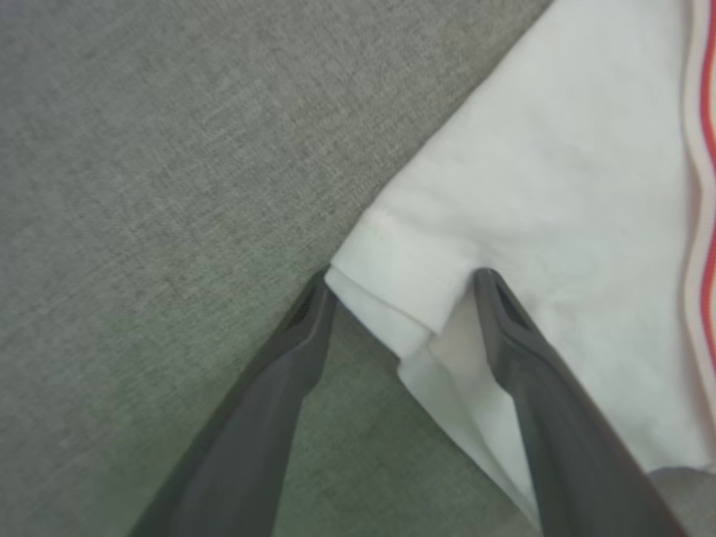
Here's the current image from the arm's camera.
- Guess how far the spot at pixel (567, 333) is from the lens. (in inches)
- Its depth is about 3.8 in.
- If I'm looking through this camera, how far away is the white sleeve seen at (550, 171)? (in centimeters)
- It's about 9.2 cm away.
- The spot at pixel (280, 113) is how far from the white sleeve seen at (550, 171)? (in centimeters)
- Around 7.2 cm, point to point.
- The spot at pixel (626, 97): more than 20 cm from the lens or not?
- no
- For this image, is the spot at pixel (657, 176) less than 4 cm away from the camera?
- no
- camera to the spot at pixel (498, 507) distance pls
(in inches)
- I'd say 3.9 in.
